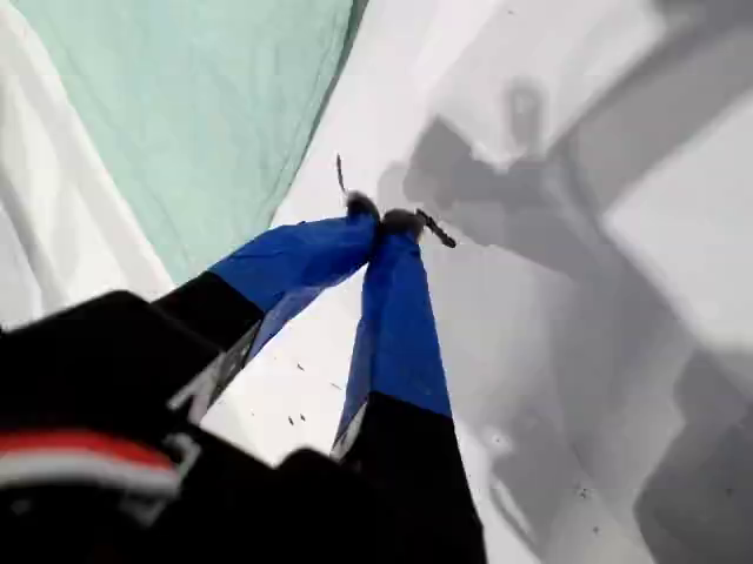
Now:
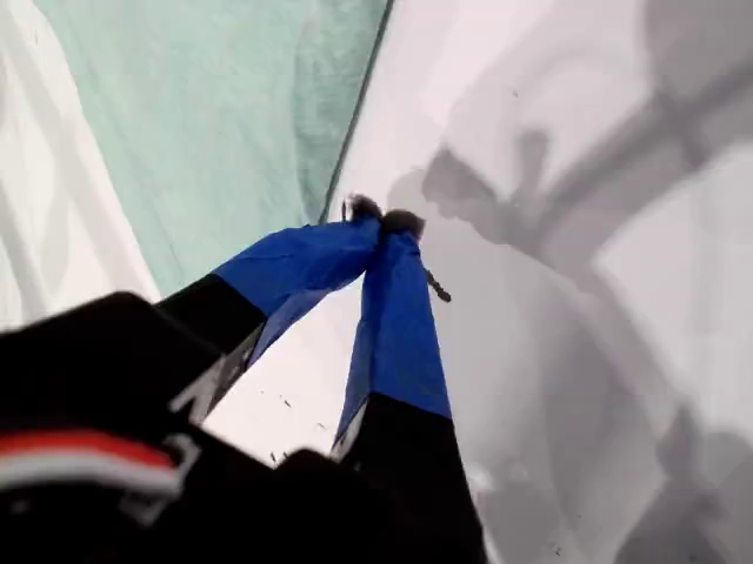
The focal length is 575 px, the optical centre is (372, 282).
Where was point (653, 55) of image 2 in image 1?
out of view
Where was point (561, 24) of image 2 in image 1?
out of view
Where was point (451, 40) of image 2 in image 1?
out of view
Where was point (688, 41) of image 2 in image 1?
out of view
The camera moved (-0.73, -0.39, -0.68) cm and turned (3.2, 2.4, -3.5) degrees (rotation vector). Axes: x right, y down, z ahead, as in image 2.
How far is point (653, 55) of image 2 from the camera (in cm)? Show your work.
In image 1: out of view, so can't triangulate
Depth by eye ≈ 12.4 cm
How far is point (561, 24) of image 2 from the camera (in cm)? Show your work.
In image 1: out of view, so can't triangulate
Depth by eye ≈ 13.6 cm
